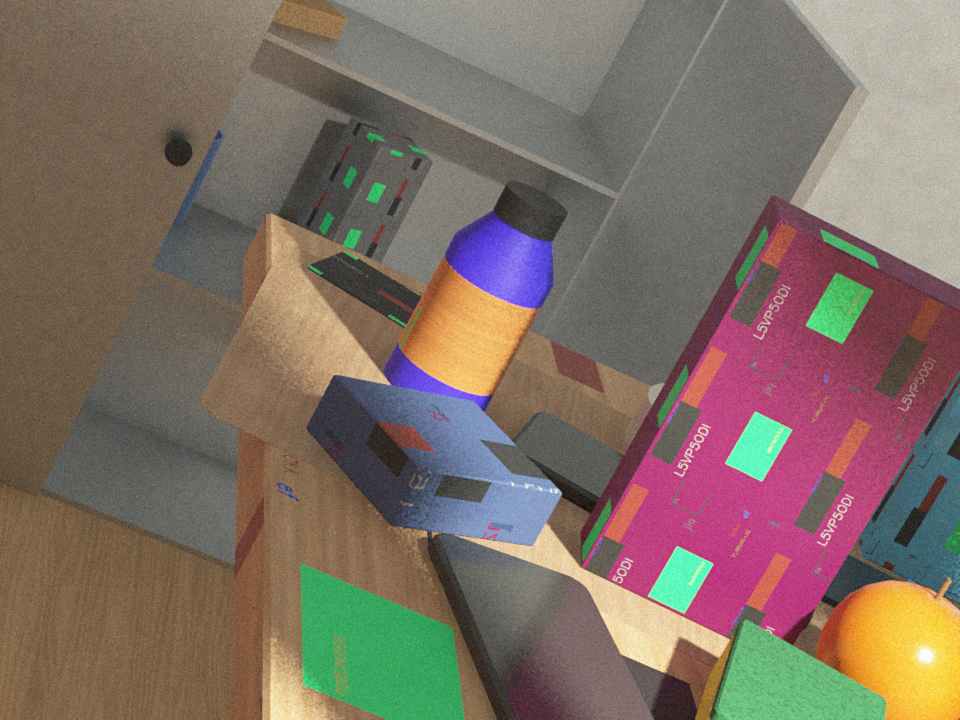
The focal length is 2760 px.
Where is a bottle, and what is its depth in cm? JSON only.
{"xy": [481, 300], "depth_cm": 119.9}
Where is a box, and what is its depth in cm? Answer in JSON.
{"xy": [432, 462], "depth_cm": 108.2}
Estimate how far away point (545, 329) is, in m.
2.886
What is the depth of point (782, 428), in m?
1.114
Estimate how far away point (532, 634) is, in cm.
103.1
